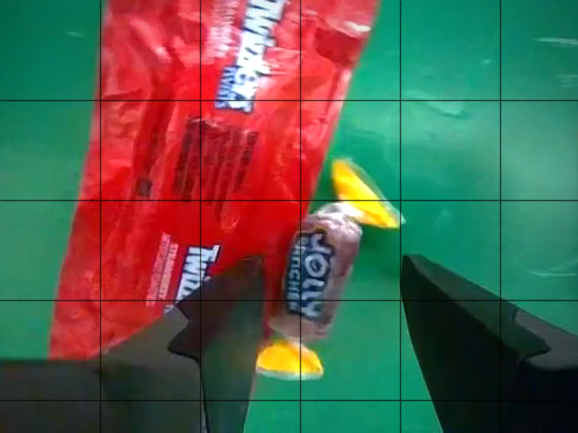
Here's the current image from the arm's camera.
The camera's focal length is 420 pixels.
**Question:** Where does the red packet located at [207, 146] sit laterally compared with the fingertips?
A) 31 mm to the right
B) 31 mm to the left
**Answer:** B

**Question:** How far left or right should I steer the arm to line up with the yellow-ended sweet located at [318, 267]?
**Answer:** 6 mm to the left

